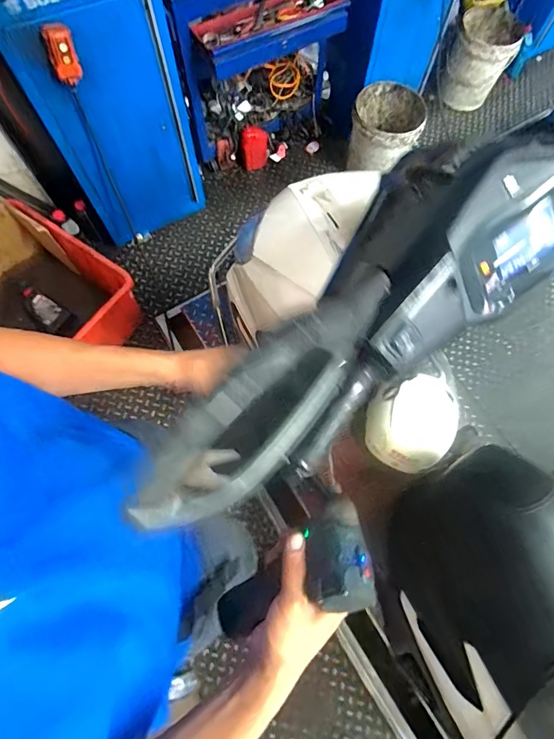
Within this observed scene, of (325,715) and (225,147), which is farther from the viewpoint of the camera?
(225,147)

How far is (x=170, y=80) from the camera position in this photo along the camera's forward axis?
1.330 meters

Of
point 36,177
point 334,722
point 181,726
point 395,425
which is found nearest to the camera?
point 181,726

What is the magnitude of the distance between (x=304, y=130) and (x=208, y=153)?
49.1 centimetres

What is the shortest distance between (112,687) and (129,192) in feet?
5.635

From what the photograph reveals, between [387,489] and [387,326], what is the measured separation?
802 millimetres

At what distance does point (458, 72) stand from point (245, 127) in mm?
1021

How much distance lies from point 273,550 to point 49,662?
269 millimetres

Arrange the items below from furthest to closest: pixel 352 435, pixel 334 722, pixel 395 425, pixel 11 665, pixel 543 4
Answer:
pixel 543 4, pixel 334 722, pixel 352 435, pixel 395 425, pixel 11 665

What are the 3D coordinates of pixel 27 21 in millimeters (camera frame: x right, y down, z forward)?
(-581, -820, 940)

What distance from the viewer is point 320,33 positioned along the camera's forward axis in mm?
1397

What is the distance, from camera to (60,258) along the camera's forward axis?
60.90 inches

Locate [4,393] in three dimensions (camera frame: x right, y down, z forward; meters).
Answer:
(-0.220, 0.017, 0.348)

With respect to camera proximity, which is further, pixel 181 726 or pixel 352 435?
pixel 352 435

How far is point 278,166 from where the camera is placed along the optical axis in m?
1.974

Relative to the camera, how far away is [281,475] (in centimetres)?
38.4

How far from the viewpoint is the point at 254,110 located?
69.07 inches

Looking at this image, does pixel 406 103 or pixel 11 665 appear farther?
pixel 406 103

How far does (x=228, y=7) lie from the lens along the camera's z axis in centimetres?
132.0

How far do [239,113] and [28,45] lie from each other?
90.9 centimetres

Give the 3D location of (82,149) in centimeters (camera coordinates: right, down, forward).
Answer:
(-65.5, -75.6, 138.5)

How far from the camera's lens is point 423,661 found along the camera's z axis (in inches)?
32.73

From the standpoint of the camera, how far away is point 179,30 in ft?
4.404
